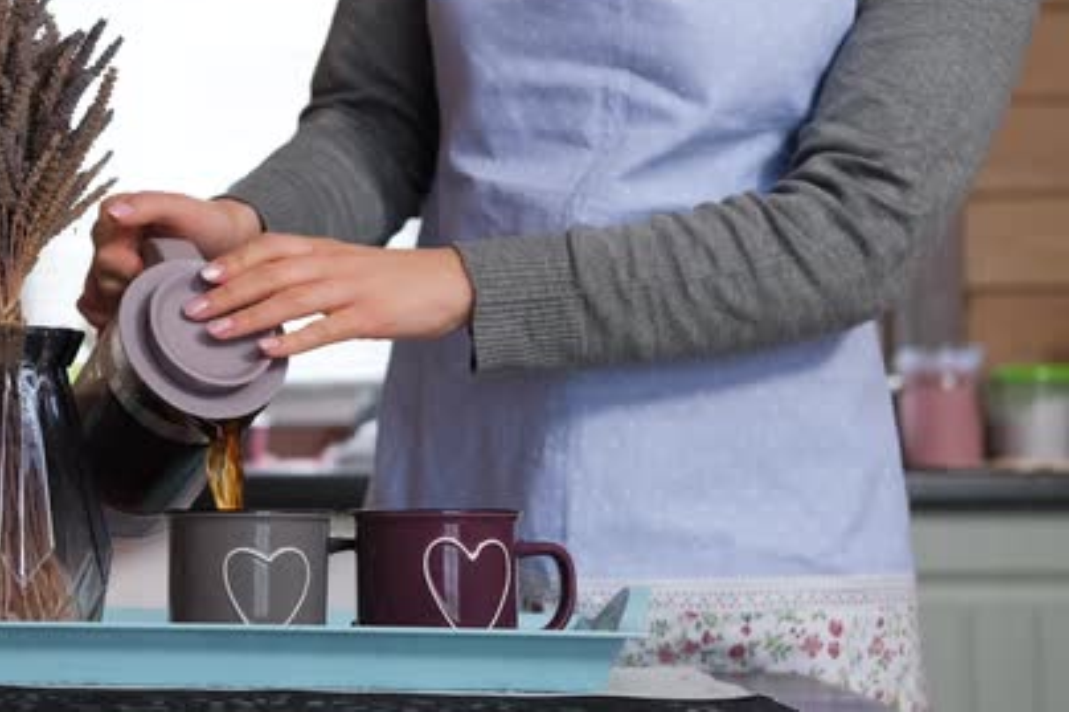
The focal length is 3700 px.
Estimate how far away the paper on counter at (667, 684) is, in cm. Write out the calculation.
Edges: (599, 692), (753, 692)
Real size ≈ 9.6 cm
Size in pixels = 753 - 599 = 154 px
Depth = focal length × real size / size in pixels = 3700 × 9.6 / 154 = 230.6 cm
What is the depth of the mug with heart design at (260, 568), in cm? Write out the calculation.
Edges: (168, 567), (329, 567)
Real size ≈ 9.9 cm
Size in pixels = 329 - 168 = 161 px
Depth = focal length × real size / size in pixels = 3700 × 9.9 / 161 = 227.5 cm
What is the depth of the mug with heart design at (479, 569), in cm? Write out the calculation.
Edges: (356, 566), (576, 569)
Real size ≈ 13.5 cm
Size in pixels = √((576 - 356)² + (569 - 566)²) = 220 px
Depth = focal length × real size / size in pixels = 3700 × 13.5 / 220 = 227.0 cm
